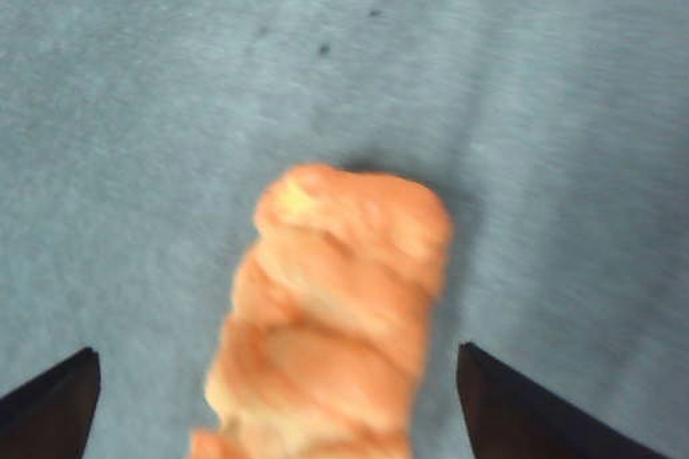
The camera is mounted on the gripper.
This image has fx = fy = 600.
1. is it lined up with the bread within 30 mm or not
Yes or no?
yes
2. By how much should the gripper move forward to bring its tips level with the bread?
24 mm
